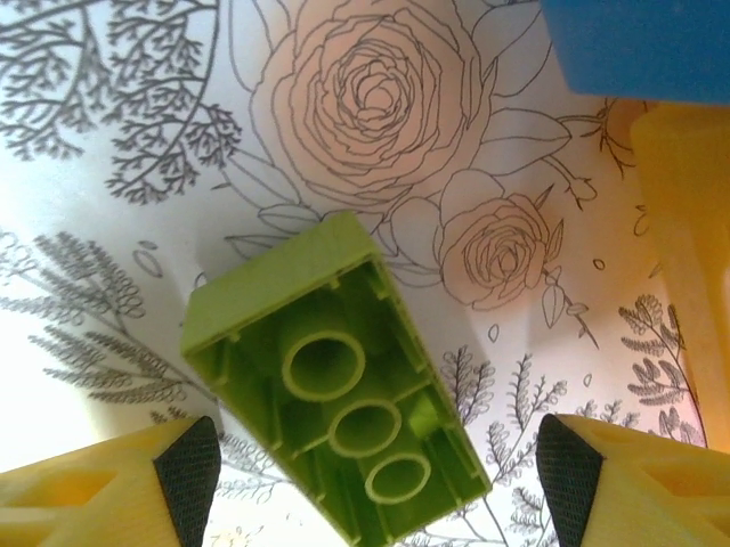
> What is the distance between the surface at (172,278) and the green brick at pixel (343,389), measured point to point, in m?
0.037 meters
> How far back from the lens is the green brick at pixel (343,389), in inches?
2.9 inches
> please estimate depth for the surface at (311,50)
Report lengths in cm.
7.1 centimeters
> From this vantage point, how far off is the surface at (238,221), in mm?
79 millimeters
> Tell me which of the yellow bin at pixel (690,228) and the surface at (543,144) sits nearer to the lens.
the yellow bin at pixel (690,228)
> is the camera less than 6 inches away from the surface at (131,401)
yes
